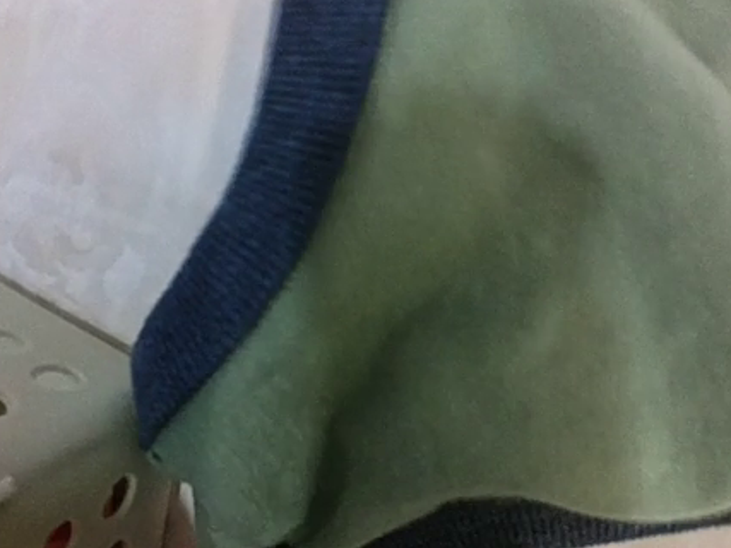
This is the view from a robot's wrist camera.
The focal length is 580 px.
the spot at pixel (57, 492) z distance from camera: 0.069 m
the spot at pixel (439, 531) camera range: 0.088 m
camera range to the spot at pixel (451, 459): 0.087 m
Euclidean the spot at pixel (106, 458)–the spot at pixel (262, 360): 0.029 m
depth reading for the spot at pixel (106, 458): 0.081 m
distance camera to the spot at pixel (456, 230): 0.084 m
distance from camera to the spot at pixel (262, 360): 0.086 m
